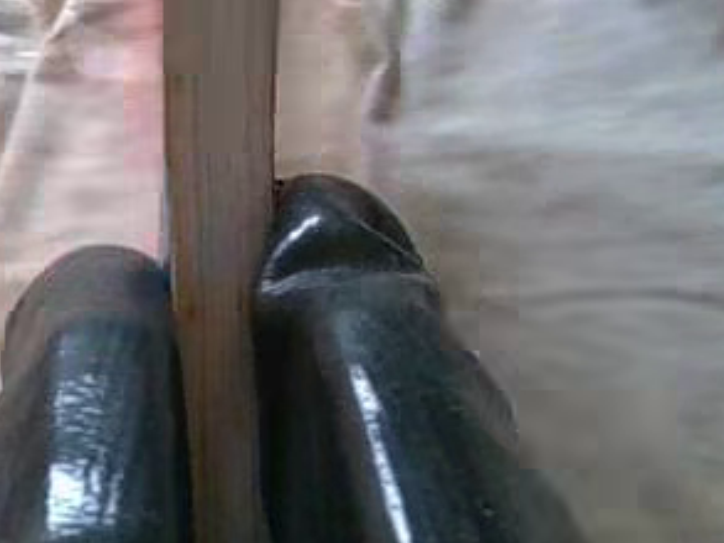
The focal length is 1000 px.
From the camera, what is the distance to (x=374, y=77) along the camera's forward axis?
27.9 cm

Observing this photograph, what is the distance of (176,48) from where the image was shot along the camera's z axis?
3.25 inches

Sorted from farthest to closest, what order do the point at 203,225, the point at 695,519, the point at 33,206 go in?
1. the point at 33,206
2. the point at 695,519
3. the point at 203,225

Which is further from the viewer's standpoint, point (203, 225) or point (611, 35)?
point (611, 35)

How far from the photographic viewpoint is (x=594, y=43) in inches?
10.15

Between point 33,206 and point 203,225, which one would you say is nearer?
point 203,225

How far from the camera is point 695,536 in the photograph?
0.203 metres

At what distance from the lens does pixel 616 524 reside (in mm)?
209

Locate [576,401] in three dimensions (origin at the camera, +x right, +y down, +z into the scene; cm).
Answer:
(4.5, 2.8, 22.2)

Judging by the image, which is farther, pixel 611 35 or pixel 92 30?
pixel 92 30

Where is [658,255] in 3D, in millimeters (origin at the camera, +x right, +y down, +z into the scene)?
(63, -3, 229)

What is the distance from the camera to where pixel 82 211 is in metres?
0.295

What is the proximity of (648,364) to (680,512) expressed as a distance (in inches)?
1.25

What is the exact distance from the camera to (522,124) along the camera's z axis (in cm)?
25.5

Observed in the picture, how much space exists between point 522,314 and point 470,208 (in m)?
0.032

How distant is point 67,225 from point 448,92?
119 millimetres

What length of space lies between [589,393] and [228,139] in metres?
0.154

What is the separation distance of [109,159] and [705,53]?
0.165 meters

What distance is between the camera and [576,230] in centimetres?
23.8

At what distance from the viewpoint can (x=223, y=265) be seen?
0.275ft

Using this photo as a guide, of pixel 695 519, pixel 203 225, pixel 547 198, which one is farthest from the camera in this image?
pixel 547 198

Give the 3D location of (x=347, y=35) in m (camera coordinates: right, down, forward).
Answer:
(-0.006, -0.066, 0.289)

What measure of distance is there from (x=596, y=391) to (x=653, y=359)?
0.013m
